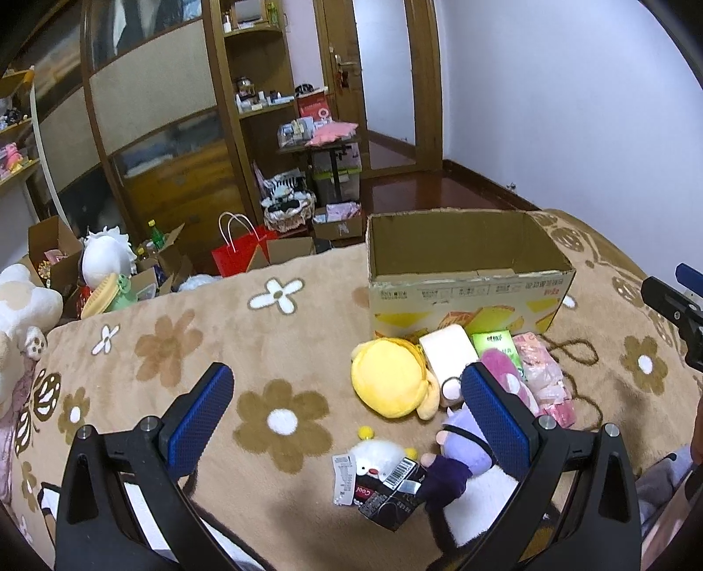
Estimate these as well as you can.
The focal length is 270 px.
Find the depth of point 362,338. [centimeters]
About 34.5 cm
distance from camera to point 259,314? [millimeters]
About 400 mm
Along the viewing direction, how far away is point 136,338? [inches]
About 14.7 in
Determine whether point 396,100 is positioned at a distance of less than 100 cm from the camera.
No
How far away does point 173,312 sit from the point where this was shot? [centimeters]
About 41.8 cm
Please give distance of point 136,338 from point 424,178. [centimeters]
About 211.8 cm
